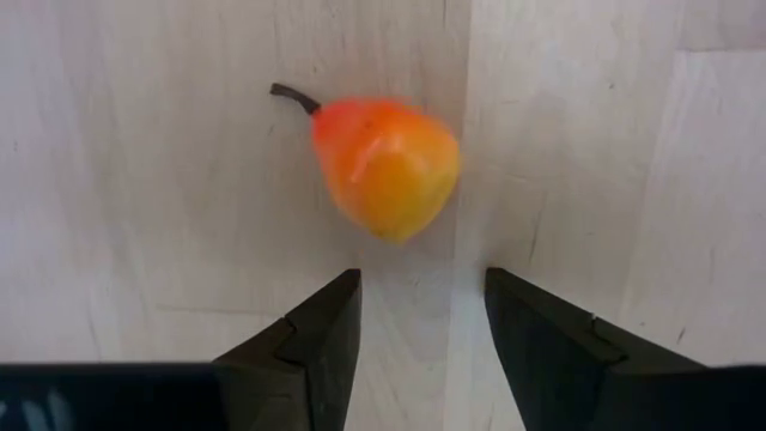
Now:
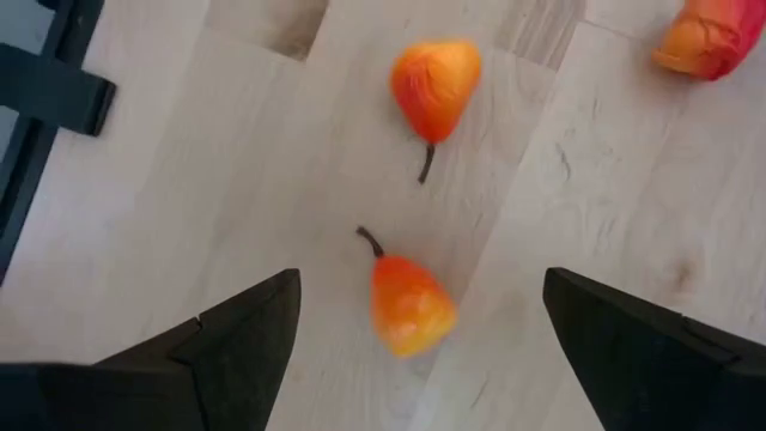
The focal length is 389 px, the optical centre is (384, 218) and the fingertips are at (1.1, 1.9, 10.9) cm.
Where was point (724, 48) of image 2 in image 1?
out of view
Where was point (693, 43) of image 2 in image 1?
out of view
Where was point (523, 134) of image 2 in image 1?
out of view
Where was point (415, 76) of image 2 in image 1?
out of view
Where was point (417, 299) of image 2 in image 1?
[387, 142]
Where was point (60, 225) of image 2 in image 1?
out of view
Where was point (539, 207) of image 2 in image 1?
out of view
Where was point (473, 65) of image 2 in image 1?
out of view
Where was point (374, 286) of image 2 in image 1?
[318, 152]
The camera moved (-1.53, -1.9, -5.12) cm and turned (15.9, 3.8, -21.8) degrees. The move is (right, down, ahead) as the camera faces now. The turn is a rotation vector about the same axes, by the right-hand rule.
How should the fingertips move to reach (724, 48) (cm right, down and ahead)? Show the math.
Match in image 1: out of view, so can't triangulate
Depth by eye: about 11.9 cm
Right of the camera = (x - centre x) * depth / focal length = (724 - 384) * 11.9 / 389 = 10.4 cm
Down from the camera = (y - centre y) * depth / focal length = (48 - 218) * 11.9 / 389 = -5.2 cm
From the fingertips = (right, down, depth) - fingertips = (10.4, -5.2, 11.9) - (1.1, 1.9, 10.9) = (9.3, -7.1, 1.0) cm
Is that point where the fingertips would close? no
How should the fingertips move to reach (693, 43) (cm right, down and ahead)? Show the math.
Match in image 1: out of view, so can't triangulate
Depth by eye: about 12.3 cm
Right of the camera = (x - centre x) * depth / focal length = (693 - 384) * 12.3 / 389 = 9.8 cm
Down from the camera = (y - centre y) * depth / focal length = (43 - 218) * 12.3 / 389 = -5.5 cm
From the fingertips = (right, down, depth) - fingertips = (9.8, -5.5, 12.3) - (1.1, 1.9, 10.9) = (8.7, -7.4, 1.4) cm
Is that point where the fingertips would close? no
